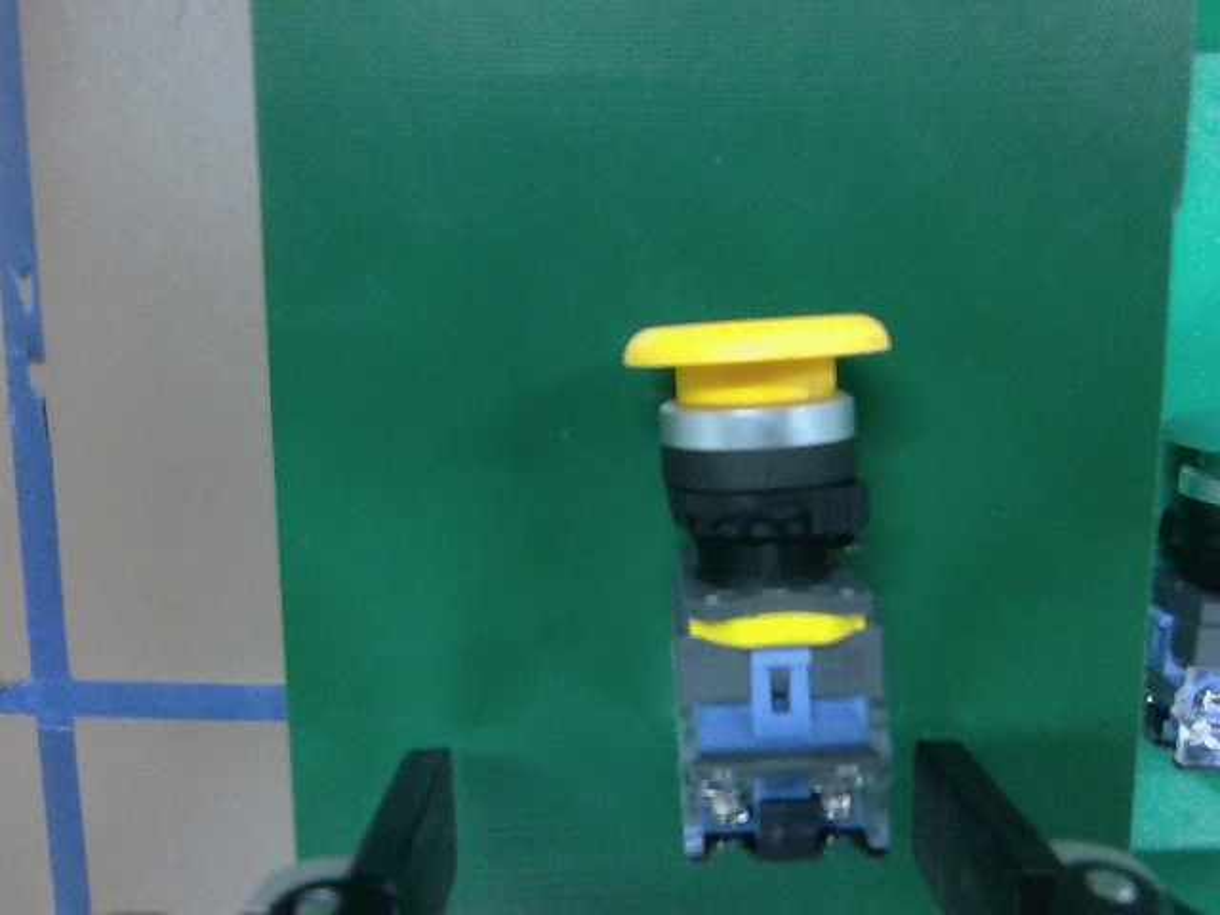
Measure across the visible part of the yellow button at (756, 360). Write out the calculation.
Real size ≈ 1.3 cm
Edges: (754, 319), (760, 404)
Size in pixels = √((760 - 754)² + (404 - 319)²) = 85 px
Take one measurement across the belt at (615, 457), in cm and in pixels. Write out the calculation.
Real size ≈ 14.5 cm
Edges: (279, 457), (1156, 457)
Size in pixels = 1156 - 279 = 877 px
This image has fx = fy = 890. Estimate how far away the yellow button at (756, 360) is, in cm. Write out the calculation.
Depth = focal length · real size / size in pixels = 890 · 1.3 / 85 = 13.6 cm
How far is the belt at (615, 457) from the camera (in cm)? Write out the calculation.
Depth = focal length · real size / size in pixels = 890 · 14.5 / 877 = 14.7 cm
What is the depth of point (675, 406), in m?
0.14
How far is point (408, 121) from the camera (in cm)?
14.2
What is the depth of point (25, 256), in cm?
21.9
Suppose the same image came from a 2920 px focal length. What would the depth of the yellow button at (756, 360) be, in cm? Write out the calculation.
Depth = focal length · real size / size in pixels = 2920 · 1.3 / 85 = 44.7 cm
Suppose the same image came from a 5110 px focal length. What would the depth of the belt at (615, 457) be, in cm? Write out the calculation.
Depth = focal length · real size / size in pixels = 5110 · 14.5 / 877 = 84.5 cm
